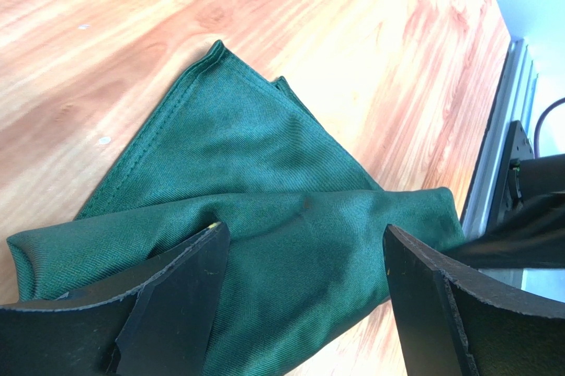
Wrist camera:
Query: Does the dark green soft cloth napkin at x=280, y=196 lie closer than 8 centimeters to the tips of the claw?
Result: yes
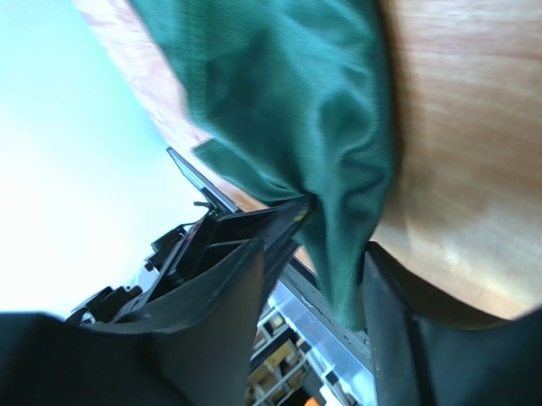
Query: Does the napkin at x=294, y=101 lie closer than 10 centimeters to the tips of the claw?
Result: yes
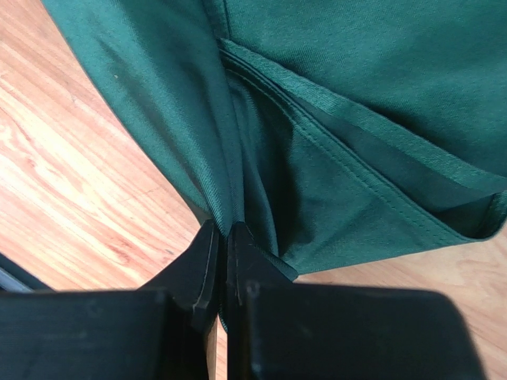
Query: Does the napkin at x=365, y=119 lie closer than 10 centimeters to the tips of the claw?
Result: yes
